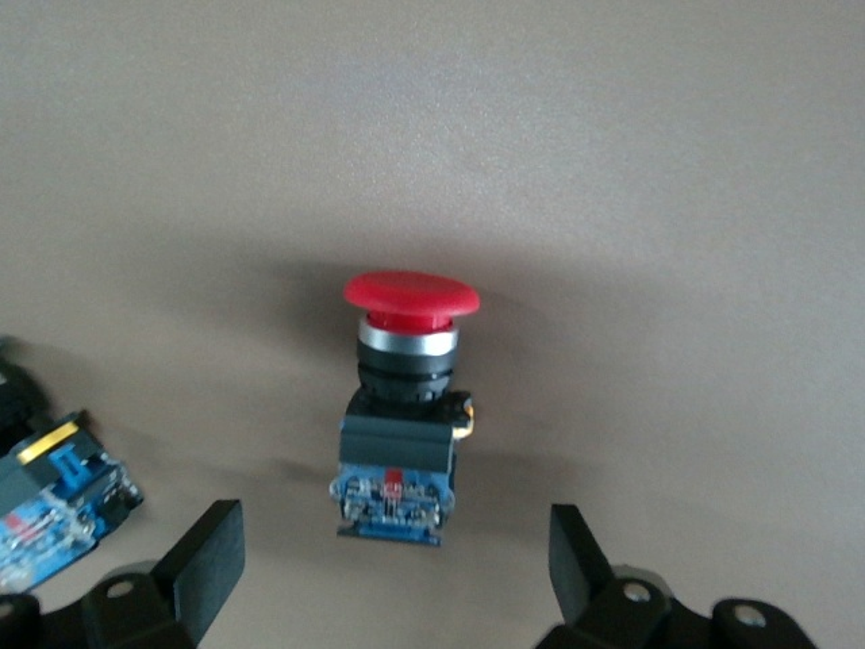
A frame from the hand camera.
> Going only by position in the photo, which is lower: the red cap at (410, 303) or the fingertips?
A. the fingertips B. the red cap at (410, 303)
A.
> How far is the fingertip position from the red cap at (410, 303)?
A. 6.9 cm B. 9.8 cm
A.
